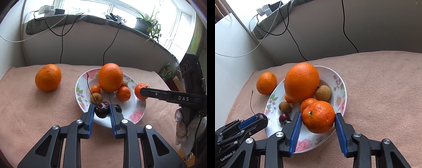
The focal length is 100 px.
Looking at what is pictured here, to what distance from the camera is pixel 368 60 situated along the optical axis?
0.676 feet

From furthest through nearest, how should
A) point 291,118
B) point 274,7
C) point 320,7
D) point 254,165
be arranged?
1. point 274,7
2. point 320,7
3. point 291,118
4. point 254,165

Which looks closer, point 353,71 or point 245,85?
point 353,71

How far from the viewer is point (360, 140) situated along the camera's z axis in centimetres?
6.6

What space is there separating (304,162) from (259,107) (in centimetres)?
22.4

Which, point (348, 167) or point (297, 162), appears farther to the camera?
point (297, 162)

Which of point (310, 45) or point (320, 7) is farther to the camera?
point (310, 45)

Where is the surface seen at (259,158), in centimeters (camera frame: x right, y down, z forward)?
(-4.8, 5.9, 5.7)

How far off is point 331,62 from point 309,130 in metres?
0.185

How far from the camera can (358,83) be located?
0.604 feet

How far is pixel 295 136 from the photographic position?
0.257ft

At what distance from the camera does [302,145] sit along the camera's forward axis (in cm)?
13.1

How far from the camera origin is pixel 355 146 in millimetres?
63

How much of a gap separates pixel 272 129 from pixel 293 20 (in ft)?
1.217

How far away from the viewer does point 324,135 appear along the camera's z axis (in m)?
0.125

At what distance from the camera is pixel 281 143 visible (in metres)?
0.066

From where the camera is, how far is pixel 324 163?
0.394ft

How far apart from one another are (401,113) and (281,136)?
16.5 cm

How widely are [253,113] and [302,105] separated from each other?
22.8cm

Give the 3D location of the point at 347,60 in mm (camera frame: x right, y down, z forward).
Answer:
(69, -57, 234)

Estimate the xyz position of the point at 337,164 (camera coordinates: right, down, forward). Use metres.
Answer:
(0.028, 0.116, 0.113)

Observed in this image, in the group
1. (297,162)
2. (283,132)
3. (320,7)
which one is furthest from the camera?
(320,7)

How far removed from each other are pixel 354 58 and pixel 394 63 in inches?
3.81
